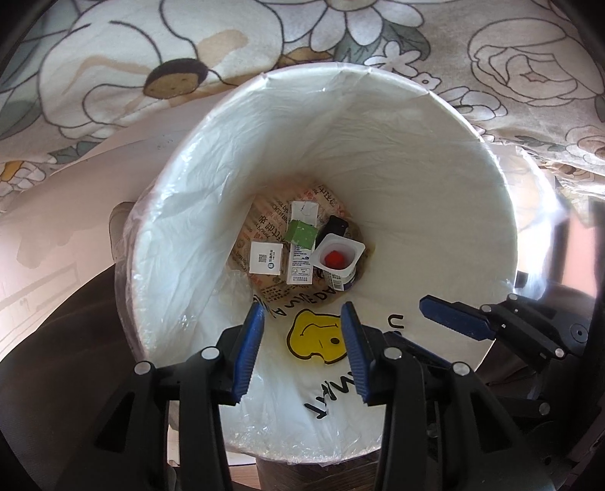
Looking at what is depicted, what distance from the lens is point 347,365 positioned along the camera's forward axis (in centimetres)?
22.7

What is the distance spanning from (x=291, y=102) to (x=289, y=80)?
2.1 cm

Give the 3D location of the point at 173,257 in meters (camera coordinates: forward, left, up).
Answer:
(0.096, 0.060, -0.005)

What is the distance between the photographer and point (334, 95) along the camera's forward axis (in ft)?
0.32

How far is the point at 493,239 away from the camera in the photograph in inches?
5.27

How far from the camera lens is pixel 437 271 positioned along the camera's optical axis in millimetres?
203

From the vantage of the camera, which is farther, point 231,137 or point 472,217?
point 472,217

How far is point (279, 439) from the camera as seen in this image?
0.12 meters

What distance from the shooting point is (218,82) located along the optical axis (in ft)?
0.24

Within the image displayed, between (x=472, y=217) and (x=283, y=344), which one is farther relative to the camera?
(x=283, y=344)

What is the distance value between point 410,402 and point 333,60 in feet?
0.41

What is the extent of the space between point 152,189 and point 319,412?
200mm

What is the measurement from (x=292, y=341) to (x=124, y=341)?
0.18 m

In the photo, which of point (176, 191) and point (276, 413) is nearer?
point (176, 191)

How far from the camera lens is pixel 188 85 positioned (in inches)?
2.58

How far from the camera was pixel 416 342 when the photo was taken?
0.20 meters

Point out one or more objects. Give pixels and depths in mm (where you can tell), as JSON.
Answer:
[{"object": "flowered fabric", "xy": [111, 74]}, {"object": "trash bin", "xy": [493, 212], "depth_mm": 124}, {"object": "small white box", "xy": [266, 259], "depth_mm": 306}, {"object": "brown printed paper wrapper", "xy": [271, 216], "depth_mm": 326}, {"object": "narrow white carton", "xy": [300, 262], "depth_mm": 324}]

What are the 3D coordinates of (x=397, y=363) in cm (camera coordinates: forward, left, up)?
(6.8, -3.3, -4.0)
